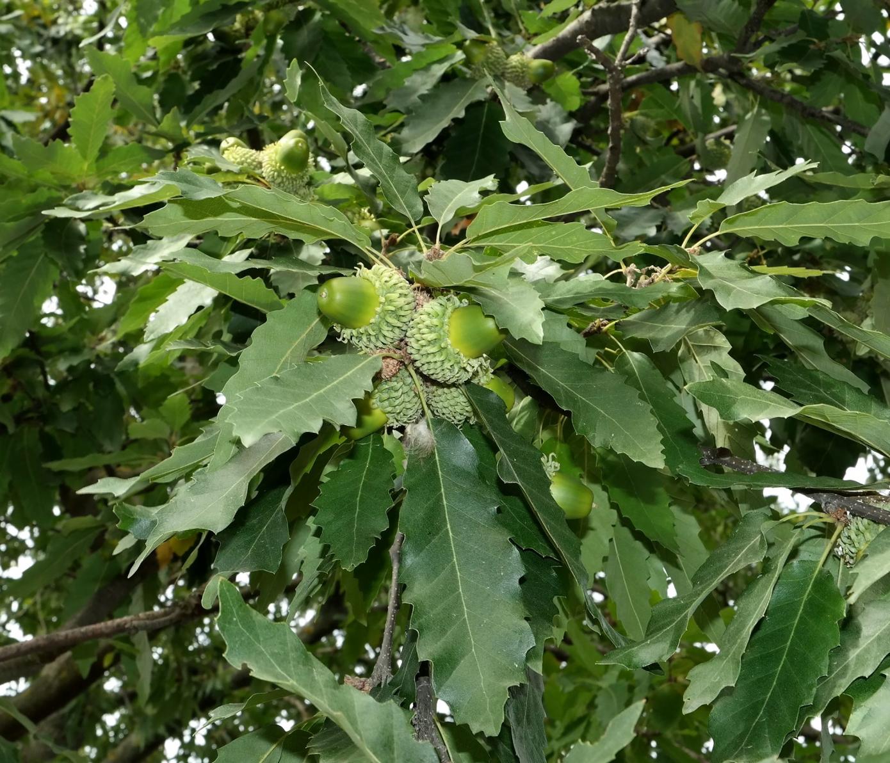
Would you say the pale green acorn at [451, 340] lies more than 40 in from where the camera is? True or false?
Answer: false
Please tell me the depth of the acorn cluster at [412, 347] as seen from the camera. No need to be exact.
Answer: around 48 cm
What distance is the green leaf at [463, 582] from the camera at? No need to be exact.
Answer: around 45 cm
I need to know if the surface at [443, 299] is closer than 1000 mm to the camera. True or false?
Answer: true
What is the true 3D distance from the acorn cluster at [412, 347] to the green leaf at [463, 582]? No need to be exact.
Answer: around 9 cm
